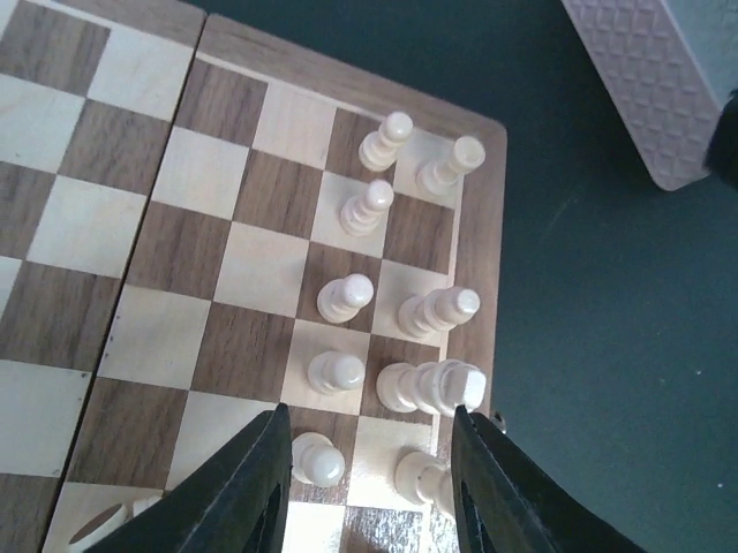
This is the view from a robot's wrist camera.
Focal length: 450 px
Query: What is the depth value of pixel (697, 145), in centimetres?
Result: 25.5 cm, roughly.
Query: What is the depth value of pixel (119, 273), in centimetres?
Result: 14.9 cm, roughly.
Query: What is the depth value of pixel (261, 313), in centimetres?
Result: 16.1 cm, roughly.
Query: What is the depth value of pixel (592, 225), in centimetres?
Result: 25.8 cm, roughly.
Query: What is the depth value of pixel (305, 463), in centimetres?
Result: 13.9 cm, roughly.
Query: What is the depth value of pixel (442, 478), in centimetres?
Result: 14.0 cm, roughly.
